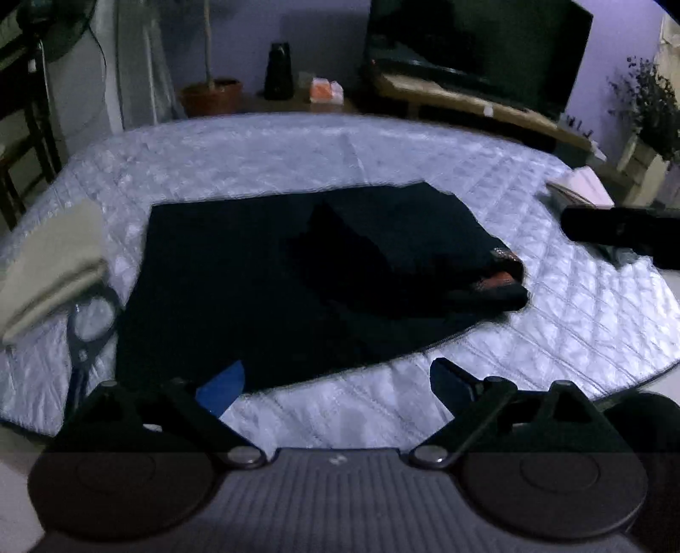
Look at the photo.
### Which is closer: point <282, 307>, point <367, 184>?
Point <282, 307>.

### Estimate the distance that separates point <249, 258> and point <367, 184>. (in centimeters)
~20.7 cm.

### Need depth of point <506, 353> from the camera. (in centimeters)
~25.7 cm.

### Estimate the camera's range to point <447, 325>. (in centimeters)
~26.2 cm.

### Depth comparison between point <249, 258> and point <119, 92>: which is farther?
Point <119, 92>.

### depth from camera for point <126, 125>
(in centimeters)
~92.0 cm.

